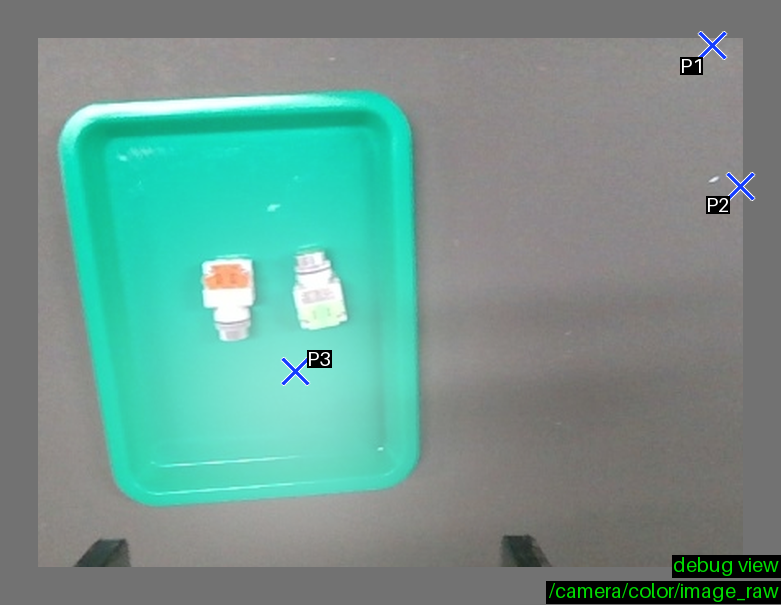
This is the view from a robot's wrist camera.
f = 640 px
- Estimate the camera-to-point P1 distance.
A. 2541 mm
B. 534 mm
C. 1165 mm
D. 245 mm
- B.
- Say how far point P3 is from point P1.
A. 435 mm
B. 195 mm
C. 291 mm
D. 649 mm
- A.
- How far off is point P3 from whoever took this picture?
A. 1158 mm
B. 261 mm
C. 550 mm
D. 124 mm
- C.
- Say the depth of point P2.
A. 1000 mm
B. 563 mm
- B.
